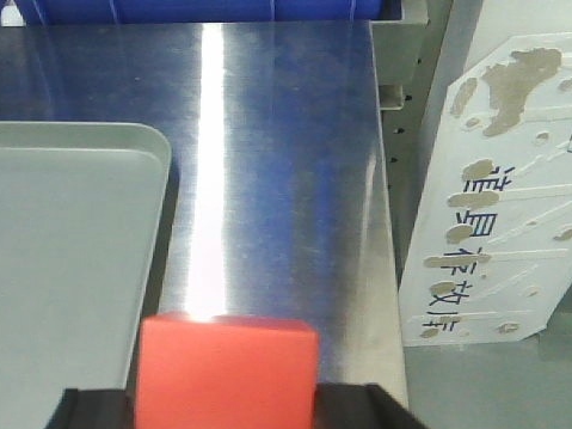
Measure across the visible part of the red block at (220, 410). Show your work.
Real size: about 3.1 cm
Opposite edges: (135, 405), (311, 416)
Size in the image = sqrt((311 - 135)^2 + (416 - 405)^2) = 176 px
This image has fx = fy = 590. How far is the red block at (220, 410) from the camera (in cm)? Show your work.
Depth = focal length * real size / size in the image = 590 * 3.1 / 176 = 10.4 cm
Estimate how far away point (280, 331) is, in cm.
10.1
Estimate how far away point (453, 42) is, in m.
0.732
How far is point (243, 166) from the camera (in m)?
0.396
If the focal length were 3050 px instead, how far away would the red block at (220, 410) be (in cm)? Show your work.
Depth = focal length * real size / size in the image = 3050 * 3.1 / 176 = 53.7 cm
